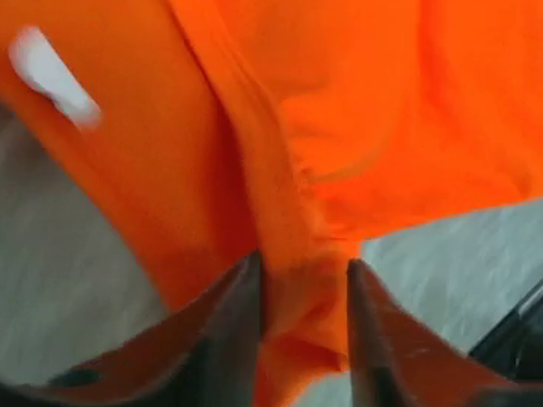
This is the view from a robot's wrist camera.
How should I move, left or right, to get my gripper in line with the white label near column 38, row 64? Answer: Aligning the TCP with the white label near column 38, row 64 requires a shift to the left.
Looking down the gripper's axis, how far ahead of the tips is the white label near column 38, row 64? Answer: Only counting the approach direction, the white label near column 38, row 64 is forward of the fingertip plane by 3.0 inches.
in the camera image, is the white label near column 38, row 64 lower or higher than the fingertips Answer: The white label near column 38, row 64 is higher in the camera image.
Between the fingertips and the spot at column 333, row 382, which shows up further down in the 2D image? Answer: In the 2D image, the spot at column 333, row 382 appears further down.
